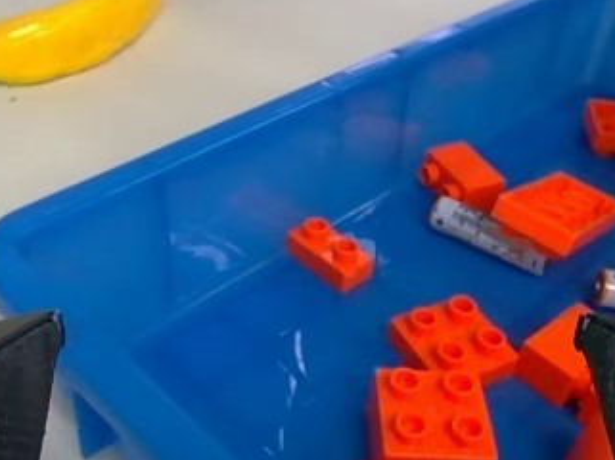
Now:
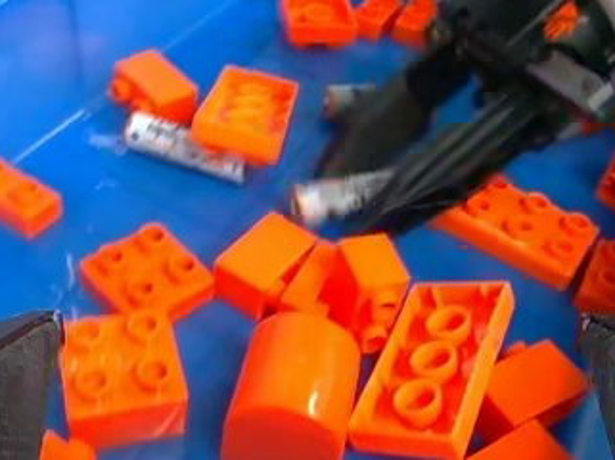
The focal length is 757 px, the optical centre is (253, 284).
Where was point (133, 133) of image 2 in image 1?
[438, 218]
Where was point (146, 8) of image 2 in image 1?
[462, 105]
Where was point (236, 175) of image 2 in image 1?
[536, 268]
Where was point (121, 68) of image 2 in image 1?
[433, 154]
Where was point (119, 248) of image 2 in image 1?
[431, 312]
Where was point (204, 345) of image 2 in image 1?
[502, 418]
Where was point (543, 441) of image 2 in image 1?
out of view
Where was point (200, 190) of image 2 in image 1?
[501, 275]
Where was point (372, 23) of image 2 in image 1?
out of view
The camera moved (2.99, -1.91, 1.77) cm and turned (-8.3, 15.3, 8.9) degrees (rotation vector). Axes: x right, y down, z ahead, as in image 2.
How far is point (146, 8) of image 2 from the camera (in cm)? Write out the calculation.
In image 1: (462, 105)
Lens distortion: small
Without the rotation = (462, 105) rotated by (8.3, -15.3, -8.9) degrees = (221, -23)
Shift in x = 221 − 146 = 75 px
Pixels from centre = 221 − 253 = -32 px
Depth = (focal length × move right − pixels from centre × move ahead) / shift = (757 × 2.99 − (-32) × 1.77) / 75 = (2263.43 − (-56.64)) / 75 = 2320.07 / 75 = 30.9 cm
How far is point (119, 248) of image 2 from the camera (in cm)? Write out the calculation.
In image 1: (431, 312)
Lens distortion: small
Without the rotation = (431, 312) rotated by (8.3, -15.3, -8.9) degrees = (220, 191)
Shift in x = 220 − 119 = 101 px
Pixels from centre = 220 − 253 = -33 px
Depth = (focal length × move right − pixels from centre × move ahead) / shift = (757 × 2.99 − (-33) × 1.77) / 101 = (2263.43 − (-58.41)) / 101 = 2321.84 / 101 = 23.0 cm
